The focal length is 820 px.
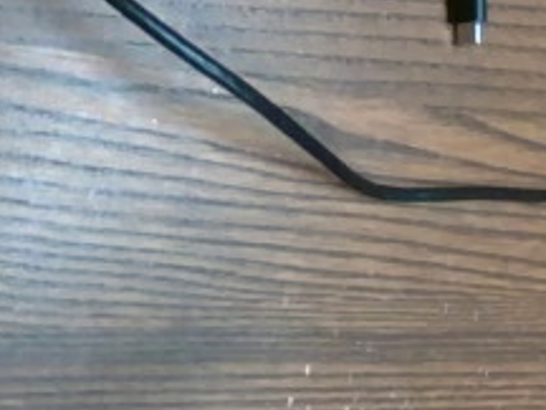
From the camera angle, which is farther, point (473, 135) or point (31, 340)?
point (473, 135)

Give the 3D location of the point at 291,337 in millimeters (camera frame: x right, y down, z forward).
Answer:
(6, 41, 249)

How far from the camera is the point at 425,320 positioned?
0.879 ft

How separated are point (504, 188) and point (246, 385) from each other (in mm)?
111

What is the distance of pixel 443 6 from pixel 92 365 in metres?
0.156

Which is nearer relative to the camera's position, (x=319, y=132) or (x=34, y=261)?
(x=34, y=261)

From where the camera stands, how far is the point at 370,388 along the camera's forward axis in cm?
26.0

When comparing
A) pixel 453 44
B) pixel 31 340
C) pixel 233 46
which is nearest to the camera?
pixel 31 340

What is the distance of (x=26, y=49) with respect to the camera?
220 mm

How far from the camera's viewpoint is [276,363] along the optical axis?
0.248 meters

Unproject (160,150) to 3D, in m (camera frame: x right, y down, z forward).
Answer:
(-0.030, -0.015, 0.233)

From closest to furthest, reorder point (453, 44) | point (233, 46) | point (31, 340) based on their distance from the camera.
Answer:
1. point (31, 340)
2. point (233, 46)
3. point (453, 44)

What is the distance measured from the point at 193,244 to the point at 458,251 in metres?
0.092

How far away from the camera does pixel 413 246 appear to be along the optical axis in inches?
10.44

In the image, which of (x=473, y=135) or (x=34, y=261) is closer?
(x=34, y=261)

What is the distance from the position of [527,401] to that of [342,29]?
14.5cm

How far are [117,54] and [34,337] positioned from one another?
0.078 m

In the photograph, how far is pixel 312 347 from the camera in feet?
0.827

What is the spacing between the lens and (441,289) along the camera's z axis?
0.885 feet

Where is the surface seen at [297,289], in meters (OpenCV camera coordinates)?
(0.008, 0.026, 0.250)

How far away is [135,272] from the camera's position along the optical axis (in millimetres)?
231

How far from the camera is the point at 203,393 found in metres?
0.239
